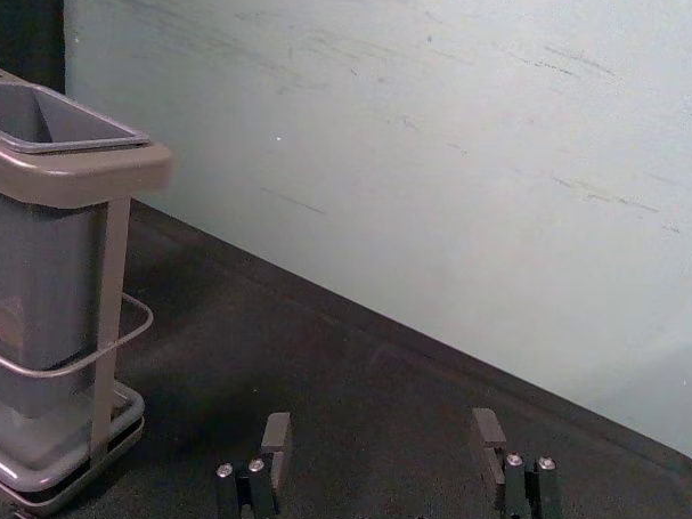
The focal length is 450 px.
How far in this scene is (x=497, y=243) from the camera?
670mm

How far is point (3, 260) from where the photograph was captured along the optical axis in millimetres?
156

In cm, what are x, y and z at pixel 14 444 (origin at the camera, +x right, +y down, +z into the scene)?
(-15.2, 8.5, 20.5)

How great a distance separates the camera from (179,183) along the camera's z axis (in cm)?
81.8

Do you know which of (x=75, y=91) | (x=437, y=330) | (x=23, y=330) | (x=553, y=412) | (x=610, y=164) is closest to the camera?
(x=23, y=330)

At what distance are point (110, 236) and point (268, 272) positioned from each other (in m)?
0.275

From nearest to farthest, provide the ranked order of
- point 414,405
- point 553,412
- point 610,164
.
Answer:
point 414,405
point 553,412
point 610,164

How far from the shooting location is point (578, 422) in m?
0.365

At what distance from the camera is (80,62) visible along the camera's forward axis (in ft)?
2.615

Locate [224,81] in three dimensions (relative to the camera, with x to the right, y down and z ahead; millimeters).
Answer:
(-196, -286, 721)

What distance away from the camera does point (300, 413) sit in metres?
0.296

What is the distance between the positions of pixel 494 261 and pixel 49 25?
820 mm

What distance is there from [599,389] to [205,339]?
63.5 centimetres

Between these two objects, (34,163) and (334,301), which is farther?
(334,301)

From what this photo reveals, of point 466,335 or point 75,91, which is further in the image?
point 75,91

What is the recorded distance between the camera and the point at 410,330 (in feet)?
1.374

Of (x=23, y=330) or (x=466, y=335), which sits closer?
(x=23, y=330)

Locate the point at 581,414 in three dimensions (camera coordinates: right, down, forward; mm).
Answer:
(201, 132, 377)

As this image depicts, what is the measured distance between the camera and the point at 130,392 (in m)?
0.246

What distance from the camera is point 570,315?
669 millimetres

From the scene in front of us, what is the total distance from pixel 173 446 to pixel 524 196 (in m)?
0.555

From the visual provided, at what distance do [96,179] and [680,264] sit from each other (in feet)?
2.286

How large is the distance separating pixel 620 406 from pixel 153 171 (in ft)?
2.539
